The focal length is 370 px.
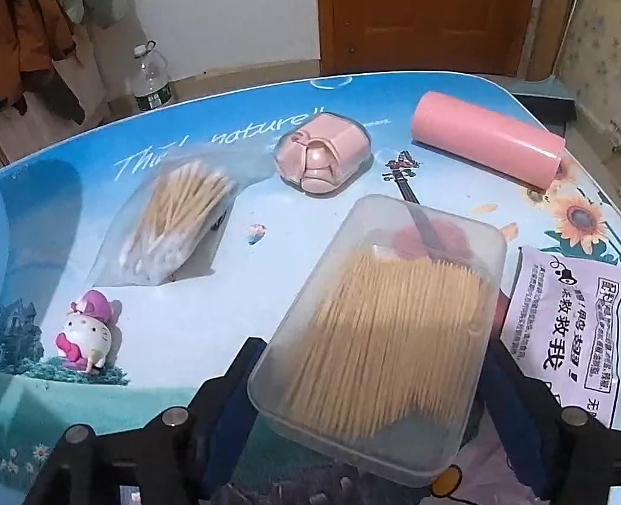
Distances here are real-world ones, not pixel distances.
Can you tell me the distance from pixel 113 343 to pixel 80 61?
1.523 meters

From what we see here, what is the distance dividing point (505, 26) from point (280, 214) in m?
1.601

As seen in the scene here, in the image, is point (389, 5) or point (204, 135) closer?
point (204, 135)

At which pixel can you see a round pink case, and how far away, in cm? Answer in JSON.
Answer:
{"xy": [321, 161], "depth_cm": 17.8}

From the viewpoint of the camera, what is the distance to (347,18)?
122.7cm

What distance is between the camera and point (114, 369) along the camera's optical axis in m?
0.137

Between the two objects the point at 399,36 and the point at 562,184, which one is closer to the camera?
the point at 562,184

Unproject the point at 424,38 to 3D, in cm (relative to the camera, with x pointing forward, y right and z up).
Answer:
(127.9, 43.7, 88.4)

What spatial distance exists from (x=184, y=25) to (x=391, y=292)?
1.525 meters

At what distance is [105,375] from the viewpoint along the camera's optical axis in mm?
135

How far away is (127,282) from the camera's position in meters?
0.166

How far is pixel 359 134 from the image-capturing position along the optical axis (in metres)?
0.187

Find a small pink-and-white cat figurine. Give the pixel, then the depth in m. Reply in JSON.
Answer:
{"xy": [84, 338], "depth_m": 0.130}

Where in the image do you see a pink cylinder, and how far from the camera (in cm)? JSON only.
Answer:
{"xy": [486, 137], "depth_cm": 17.4}

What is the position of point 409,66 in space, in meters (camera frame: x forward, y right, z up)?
(1.384, 0.399, 0.796)

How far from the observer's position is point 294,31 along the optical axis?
4.212ft

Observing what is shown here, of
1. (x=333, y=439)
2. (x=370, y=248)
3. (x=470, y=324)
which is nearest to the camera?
(x=333, y=439)

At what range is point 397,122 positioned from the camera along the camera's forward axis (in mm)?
228

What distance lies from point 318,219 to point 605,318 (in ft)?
0.460

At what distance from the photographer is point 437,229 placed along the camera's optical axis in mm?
160
